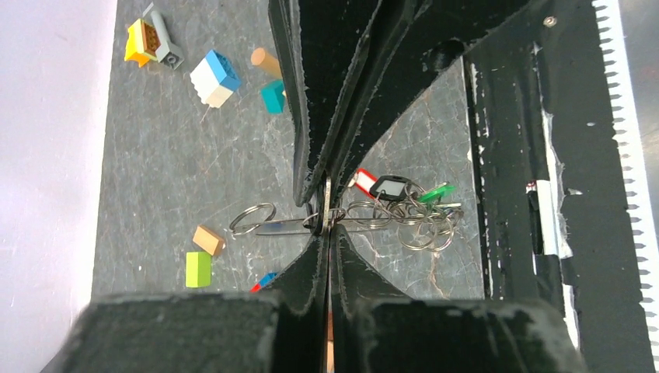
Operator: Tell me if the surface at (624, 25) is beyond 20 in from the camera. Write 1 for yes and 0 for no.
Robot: 0
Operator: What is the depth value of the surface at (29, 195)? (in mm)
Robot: 601
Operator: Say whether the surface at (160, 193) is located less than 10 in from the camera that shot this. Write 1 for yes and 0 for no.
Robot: 0
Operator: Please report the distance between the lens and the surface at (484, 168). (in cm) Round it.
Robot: 34
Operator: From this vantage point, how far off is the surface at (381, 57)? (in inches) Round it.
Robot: 3
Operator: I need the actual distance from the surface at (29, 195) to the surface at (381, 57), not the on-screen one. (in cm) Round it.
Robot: 77
